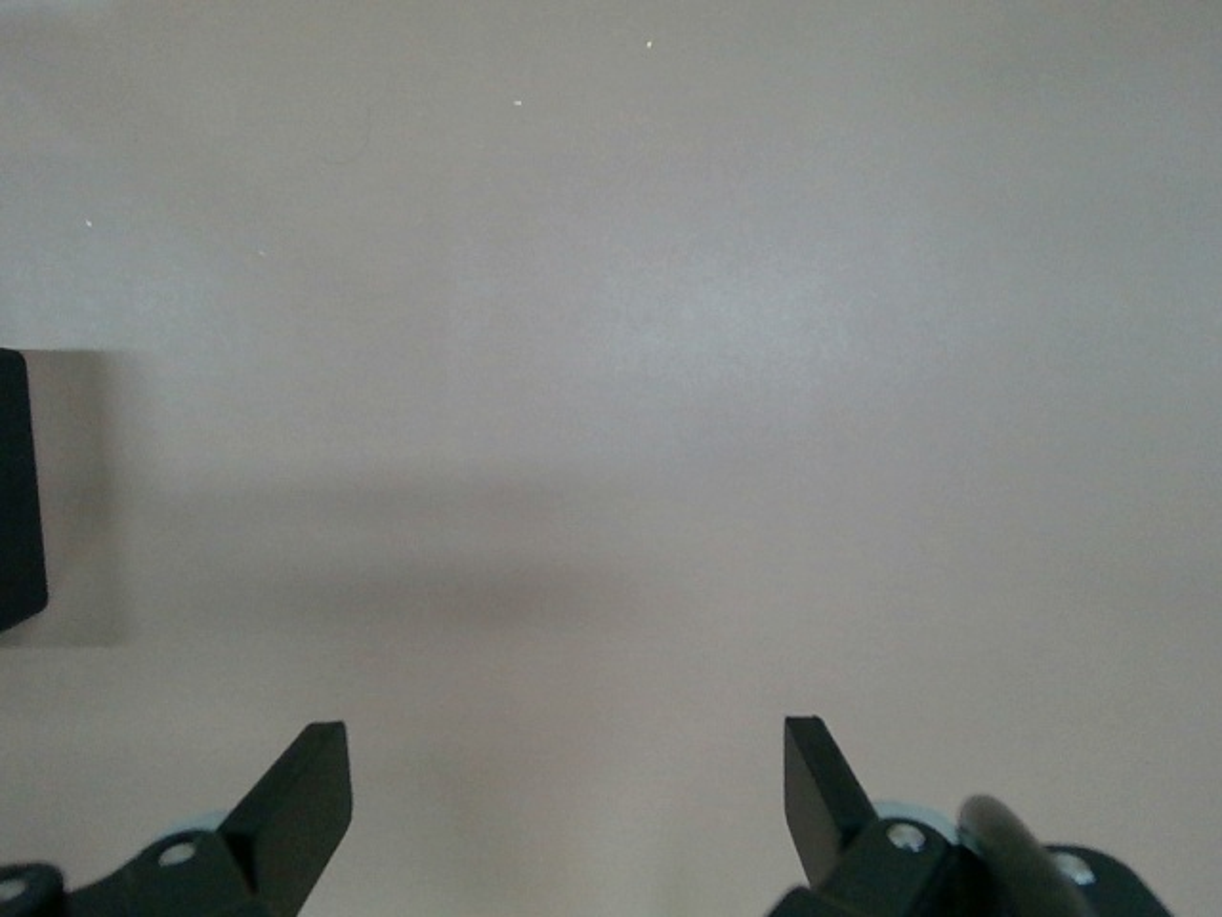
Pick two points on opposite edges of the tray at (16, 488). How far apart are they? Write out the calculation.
True span ≈ 21.1 cm
Opposite edges: (24, 360), (24, 621)
Apparent span = 621 - 360 = 261 px
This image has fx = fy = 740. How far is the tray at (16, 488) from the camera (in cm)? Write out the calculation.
Distance = focal length · true span / apparent span = 740 · 21.1 / 261 = 59.8 cm
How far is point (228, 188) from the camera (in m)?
0.59
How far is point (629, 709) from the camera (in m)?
0.64
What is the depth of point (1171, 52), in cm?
58.3
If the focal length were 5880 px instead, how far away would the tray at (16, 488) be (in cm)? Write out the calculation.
Distance = focal length · true span / apparent span = 5880 · 21.1 / 261 = 475.4 cm
